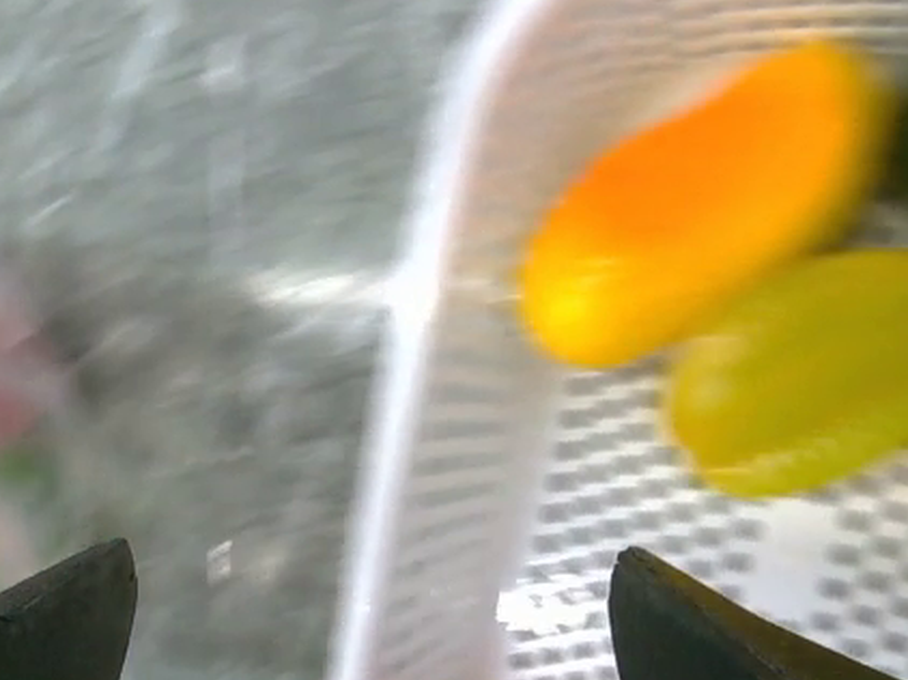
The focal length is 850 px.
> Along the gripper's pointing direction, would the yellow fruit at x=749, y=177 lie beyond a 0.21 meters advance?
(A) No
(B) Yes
A
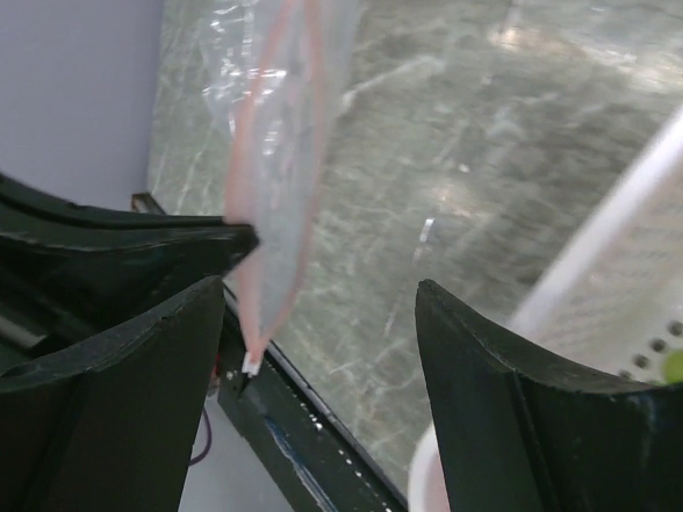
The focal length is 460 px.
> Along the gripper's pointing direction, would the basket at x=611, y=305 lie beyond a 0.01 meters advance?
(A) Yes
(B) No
A
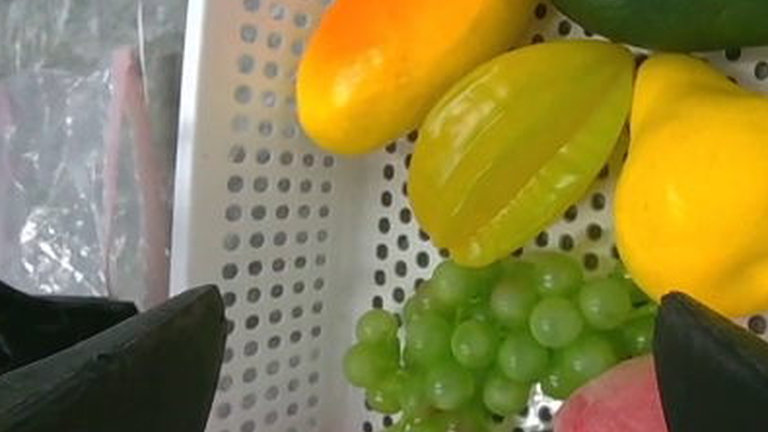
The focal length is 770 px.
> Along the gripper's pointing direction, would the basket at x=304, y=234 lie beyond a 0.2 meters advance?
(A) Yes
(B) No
B
